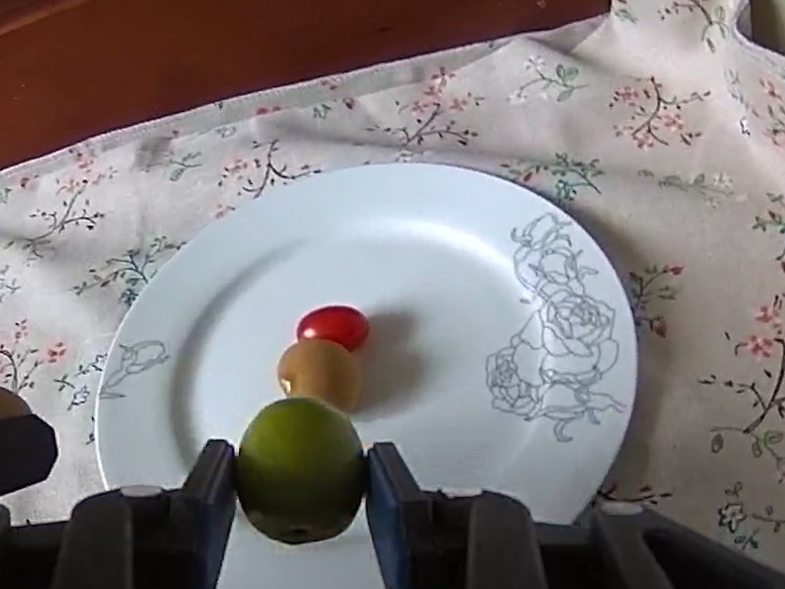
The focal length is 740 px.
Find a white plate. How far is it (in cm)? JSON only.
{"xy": [502, 350], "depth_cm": 26.2}
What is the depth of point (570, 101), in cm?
33.9
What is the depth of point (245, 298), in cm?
31.3
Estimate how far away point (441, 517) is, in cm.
10.0
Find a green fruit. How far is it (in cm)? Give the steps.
Location: (297, 466)
Opposite edges: (300, 398), (300, 542)
Span in the image = 542 - 398 = 144 px
True span: about 2.8 cm
Distance from the camera = focal length * true span / span in the image = 740 * 2.8 / 144 = 14.4 cm
